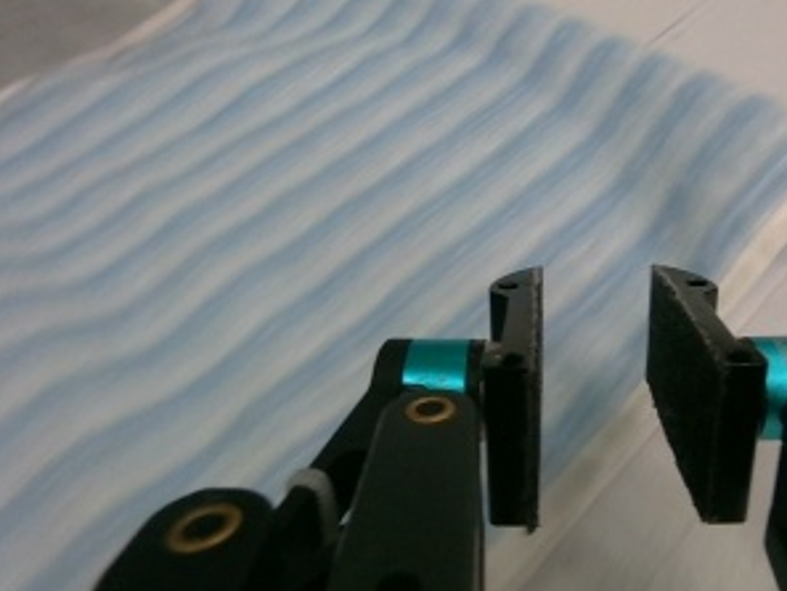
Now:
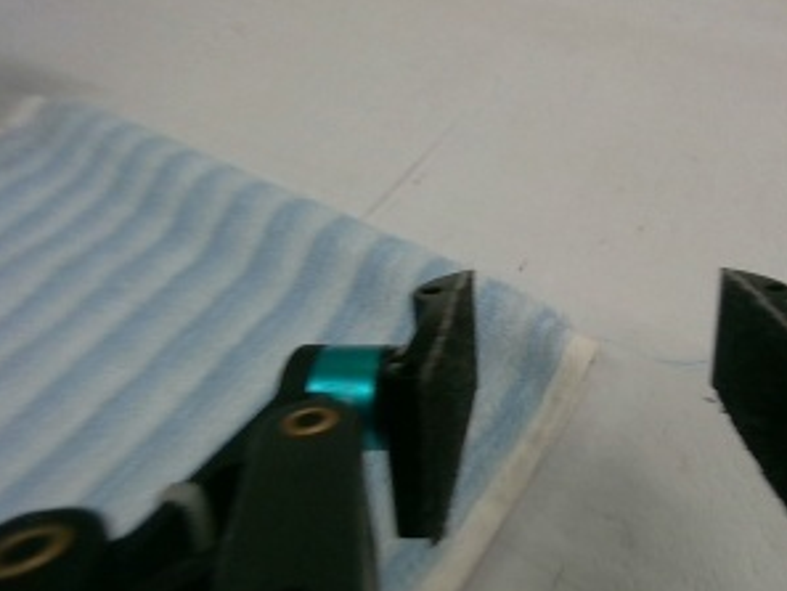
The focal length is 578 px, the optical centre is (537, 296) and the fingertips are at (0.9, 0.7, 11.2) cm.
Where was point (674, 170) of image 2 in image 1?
out of view
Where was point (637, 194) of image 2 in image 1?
out of view
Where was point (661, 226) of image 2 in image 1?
out of view
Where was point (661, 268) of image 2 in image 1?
out of view
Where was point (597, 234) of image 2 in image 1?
out of view
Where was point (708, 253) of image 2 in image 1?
out of view
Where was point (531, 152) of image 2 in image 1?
[783, 21]
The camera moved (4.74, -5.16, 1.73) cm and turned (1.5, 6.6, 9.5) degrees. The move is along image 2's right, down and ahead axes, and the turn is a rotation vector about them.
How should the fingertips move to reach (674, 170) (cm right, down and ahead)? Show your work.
Same point in image 1: out of view, so can't triangulate
Estimated depth ≈ 19.9 cm
Right of the camera = (x - centre x) × depth / focal length = (674 - 537) × 19.9 / 578 = 4.7 cm
Down from the camera = (y - centre y) × depth / focal length = (170 - 296) × 19.9 / 578 = -4.3 cm
From the fingertips = (right, down, depth) - fingertips = (4.7, -4.3, 19.9) - (0.9, 0.7, 11.2) = (3.8, -5.0, 8.7) cm
Would closing now pinch that exact spot? no
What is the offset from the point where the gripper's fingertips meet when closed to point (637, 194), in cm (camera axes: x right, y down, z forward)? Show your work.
Same point in image 1: out of view, so can't triangulate
Estimated depth ≈ 19.4 cm
Right of the camera = (x - centre x) × depth / focal length = (637 - 537) × 19.4 / 578 = 3.4 cm
Down from the camera = (y - centre y) × depth / focal length = (194 - 296) × 19.4 / 578 = -3.4 cm
From the fingertips = (right, down, depth) - fingertips = (3.4, -3.4, 19.4) - (0.9, 0.7, 11.2) = (2.5, -4.1, 8.2) cm
Would closing now pinch that exact spot? no
